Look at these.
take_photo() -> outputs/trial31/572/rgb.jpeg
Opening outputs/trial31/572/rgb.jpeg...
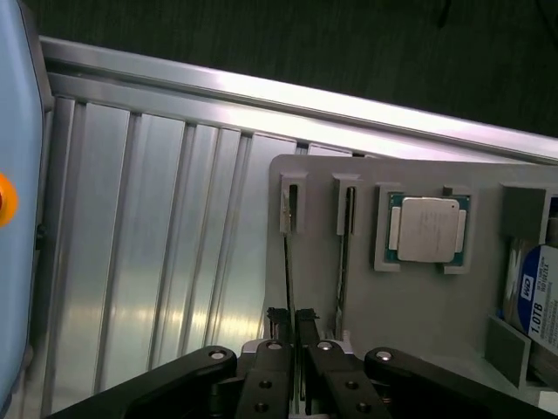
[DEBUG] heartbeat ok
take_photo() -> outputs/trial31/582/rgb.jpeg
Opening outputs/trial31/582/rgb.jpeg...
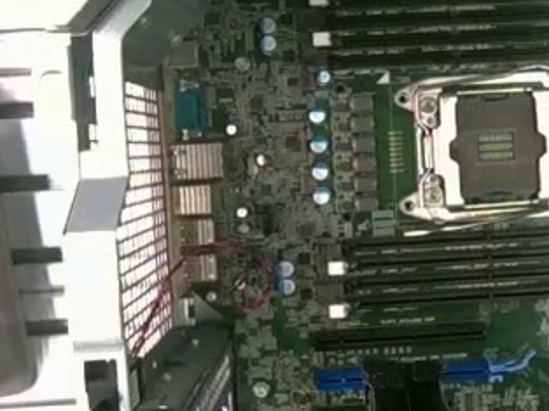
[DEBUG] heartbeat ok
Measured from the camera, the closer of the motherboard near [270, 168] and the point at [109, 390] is the point at [109, 390].
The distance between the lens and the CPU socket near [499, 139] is 13.6 inches.
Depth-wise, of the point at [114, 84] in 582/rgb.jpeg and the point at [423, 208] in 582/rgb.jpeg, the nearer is the point at [114, 84] in 582/rgb.jpeg.
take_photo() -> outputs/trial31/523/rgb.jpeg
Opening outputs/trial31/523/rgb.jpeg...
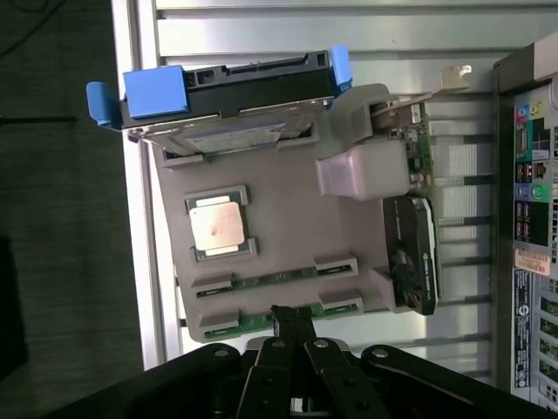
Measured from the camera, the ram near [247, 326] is 11.8 inches away.
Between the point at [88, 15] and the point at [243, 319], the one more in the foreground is the point at [243, 319].
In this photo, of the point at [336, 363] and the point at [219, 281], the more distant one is the point at [219, 281].
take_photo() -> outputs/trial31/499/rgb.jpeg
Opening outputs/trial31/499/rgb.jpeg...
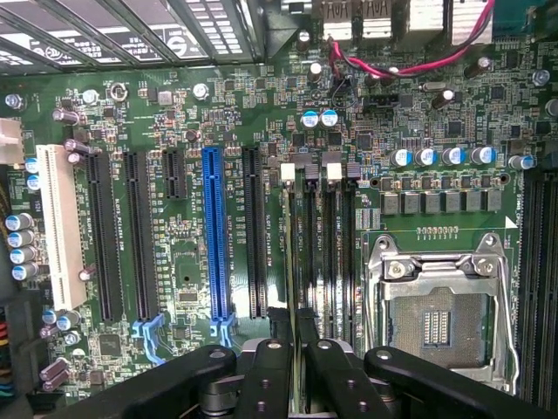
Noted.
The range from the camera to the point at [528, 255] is 7.0 inches.
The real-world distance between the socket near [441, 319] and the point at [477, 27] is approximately 5.6 inches.
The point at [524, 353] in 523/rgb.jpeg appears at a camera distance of 13.1 inches.
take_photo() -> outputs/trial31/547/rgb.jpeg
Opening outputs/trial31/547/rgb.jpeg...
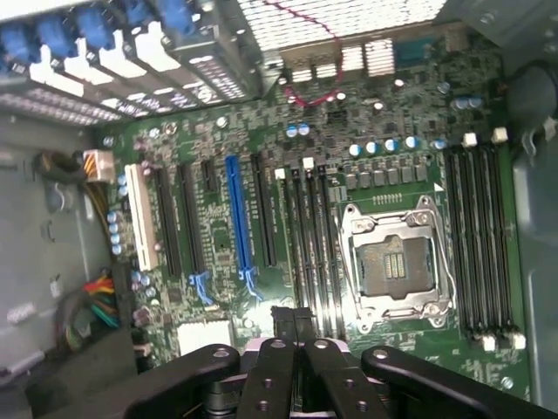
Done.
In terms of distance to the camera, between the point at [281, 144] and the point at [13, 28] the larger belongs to the point at [281, 144].
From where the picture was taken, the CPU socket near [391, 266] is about 10.4 inches away.
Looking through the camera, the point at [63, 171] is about 9.4 inches away.
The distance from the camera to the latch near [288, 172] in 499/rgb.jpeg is 6.4 inches.
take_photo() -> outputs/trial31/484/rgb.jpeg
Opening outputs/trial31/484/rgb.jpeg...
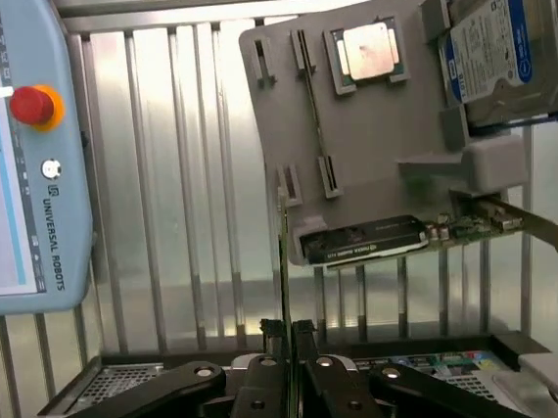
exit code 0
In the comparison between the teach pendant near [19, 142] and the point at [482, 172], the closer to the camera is the point at [482, 172].
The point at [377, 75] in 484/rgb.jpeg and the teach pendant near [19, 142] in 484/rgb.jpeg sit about 12.1 inches from each other.
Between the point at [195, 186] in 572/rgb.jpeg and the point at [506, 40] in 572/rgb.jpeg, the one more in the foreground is the point at [195, 186] in 572/rgb.jpeg.
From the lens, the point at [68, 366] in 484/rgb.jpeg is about 14.8 inches away.
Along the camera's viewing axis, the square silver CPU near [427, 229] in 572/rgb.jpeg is 8.8 inches out.
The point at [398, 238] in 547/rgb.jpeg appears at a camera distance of 10.3 inches.
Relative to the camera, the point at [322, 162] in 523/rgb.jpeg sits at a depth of 11.6 inches.
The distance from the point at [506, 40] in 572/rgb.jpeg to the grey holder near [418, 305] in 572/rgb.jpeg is 45.7 inches.
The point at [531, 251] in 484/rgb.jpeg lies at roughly 14.6 inches from the camera.
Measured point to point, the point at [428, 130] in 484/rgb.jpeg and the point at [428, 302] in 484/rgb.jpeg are 6.5 inches apart.
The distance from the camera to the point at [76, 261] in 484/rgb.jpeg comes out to 12.7 inches.
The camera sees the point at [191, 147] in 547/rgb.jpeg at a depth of 11.1 inches.
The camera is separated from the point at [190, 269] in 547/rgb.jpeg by 11.4 inches.
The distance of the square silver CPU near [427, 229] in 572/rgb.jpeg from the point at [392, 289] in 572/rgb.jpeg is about 2.0 inches.
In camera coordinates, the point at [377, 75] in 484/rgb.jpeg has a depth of 12.9 inches.
